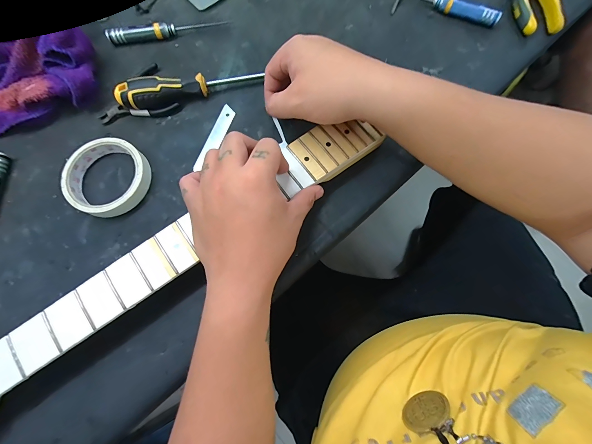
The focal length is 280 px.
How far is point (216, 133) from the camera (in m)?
0.34
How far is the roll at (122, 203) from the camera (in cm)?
32.1
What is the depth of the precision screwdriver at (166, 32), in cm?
38.0
